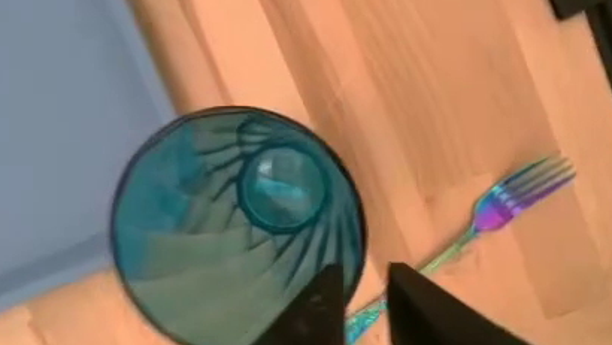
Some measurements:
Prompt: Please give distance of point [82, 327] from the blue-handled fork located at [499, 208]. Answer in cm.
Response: 29.6 cm

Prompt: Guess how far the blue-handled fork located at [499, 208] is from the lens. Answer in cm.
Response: 31.1 cm

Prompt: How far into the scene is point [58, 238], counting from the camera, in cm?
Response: 32.9 cm

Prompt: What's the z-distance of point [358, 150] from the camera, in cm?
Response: 31.4 cm

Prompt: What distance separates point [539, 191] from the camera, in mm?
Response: 310 mm

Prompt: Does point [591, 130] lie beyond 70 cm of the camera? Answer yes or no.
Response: no

